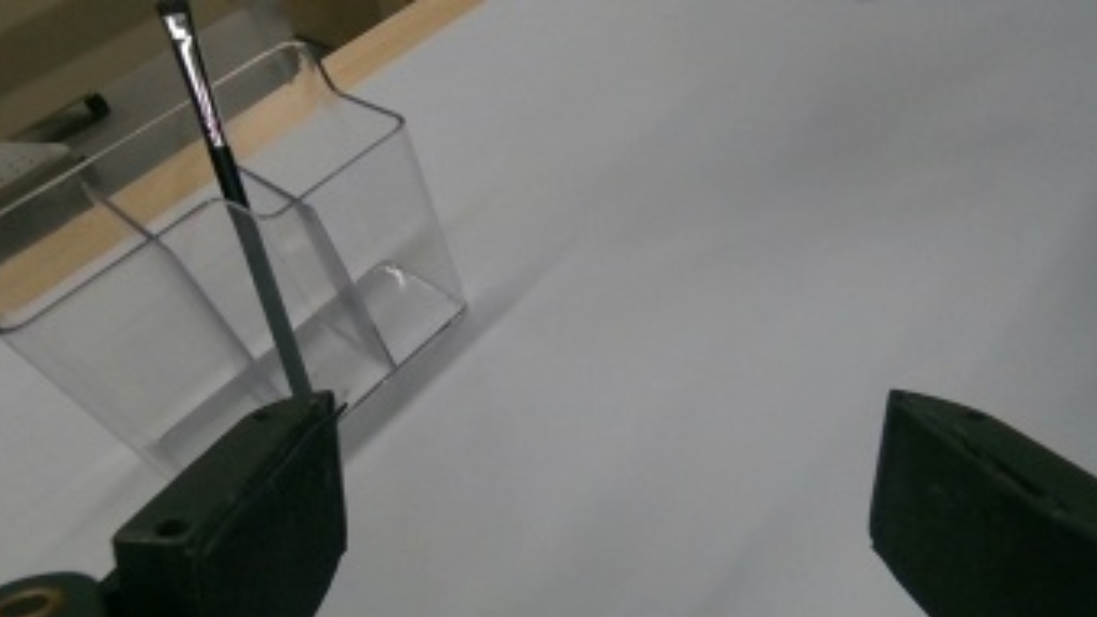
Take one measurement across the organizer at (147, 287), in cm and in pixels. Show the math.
Physical size ≈ 12.3 cm
Edges: (55, 381), (417, 165)
Apparent size = √((417 − 55)² + (381 − 165)²) = 422 px
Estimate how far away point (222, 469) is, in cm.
7.7
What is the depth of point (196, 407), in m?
0.215
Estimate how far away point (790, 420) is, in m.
0.230
